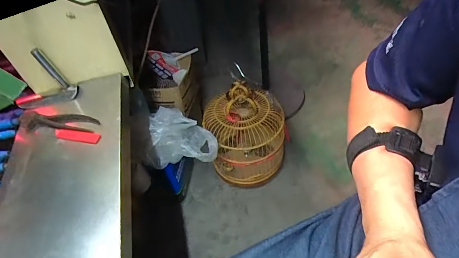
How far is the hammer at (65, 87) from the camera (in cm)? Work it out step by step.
Opposite edges: (33, 49), (74, 98)
Physical span across the view ≈ 14.9 cm
Span in the image = √((74 - 33)² + (98 - 49)²) = 64 px
Focal length ≈ 290 px
Distance = focal length × physical span / span in the image = 290 × 14.9 / 64 = 67.5 cm
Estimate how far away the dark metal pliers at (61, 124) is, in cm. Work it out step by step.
Opposite edges: (20, 122), (99, 134)
Physical span across the view ≈ 17.5 cm
Span in the image = √((99 - 20)² + (134 - 122)²) = 80 px
Distance = focal length × physical span / span in the image = 290 × 17.5 / 80 = 63.4 cm
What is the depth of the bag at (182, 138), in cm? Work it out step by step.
Opposite edges: (147, 149), (218, 148)
Physical span across the view ≈ 24.4 cm
Span in the image = √((218 - 147)² + (149 - 148)²) = 71 px
Distance = focal length × physical span / span in the image = 290 × 24.4 / 71 = 99.7 cm
